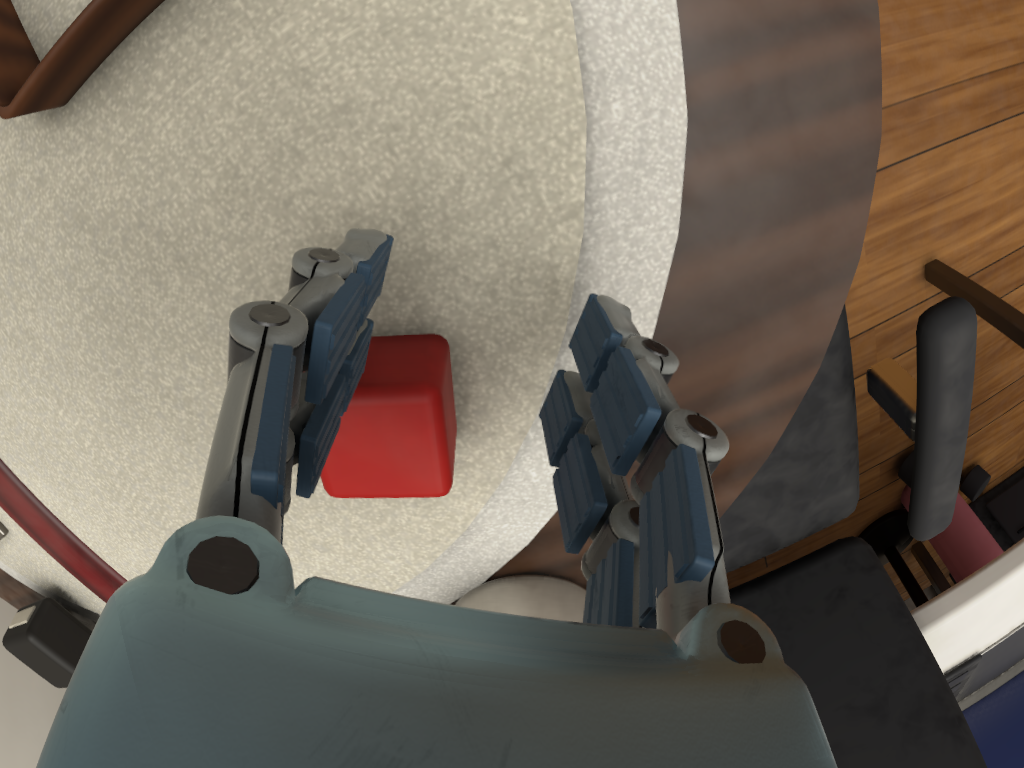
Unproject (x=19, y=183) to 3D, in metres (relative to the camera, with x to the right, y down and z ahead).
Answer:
(-0.222, -0.090, 0.154)

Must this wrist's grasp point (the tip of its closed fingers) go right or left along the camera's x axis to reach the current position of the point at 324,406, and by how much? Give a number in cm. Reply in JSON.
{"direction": "left", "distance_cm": 3.2}

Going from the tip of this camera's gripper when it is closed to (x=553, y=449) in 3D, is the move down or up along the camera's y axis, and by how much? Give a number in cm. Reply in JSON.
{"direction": "down", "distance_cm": 2.6}

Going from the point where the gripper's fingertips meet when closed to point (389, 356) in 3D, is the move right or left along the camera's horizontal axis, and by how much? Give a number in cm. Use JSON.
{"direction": "left", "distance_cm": 3.3}

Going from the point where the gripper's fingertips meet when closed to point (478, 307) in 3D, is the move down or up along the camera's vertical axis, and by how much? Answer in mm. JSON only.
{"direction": "up", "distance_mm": 23}

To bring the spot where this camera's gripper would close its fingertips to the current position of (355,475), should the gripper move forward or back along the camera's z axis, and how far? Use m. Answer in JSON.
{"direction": "forward", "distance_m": 0.042}

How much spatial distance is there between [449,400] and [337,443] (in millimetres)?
46

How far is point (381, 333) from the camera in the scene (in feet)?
0.672

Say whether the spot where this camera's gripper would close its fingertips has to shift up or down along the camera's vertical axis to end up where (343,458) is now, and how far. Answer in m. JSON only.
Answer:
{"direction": "down", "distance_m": 0.033}

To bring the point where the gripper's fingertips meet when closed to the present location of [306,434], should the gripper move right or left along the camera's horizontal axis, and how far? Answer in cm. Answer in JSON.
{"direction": "left", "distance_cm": 3.3}

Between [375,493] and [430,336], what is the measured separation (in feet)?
0.210

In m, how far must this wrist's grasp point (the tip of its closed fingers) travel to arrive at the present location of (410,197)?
0.070

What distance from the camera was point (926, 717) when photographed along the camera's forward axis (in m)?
0.348

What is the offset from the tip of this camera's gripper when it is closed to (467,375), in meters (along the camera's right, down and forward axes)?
(-0.007, 0.003, 0.068)

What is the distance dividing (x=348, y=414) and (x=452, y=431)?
4.7 centimetres

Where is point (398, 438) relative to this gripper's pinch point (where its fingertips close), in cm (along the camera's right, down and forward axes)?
(-2.8, 2.5, 3.3)

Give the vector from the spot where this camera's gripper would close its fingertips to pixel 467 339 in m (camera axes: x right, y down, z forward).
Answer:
(-0.006, -0.011, 0.060)

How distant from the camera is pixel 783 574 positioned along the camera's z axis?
583mm

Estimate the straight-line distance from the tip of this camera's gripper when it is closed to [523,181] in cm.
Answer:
7.2

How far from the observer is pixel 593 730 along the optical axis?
0.042 m
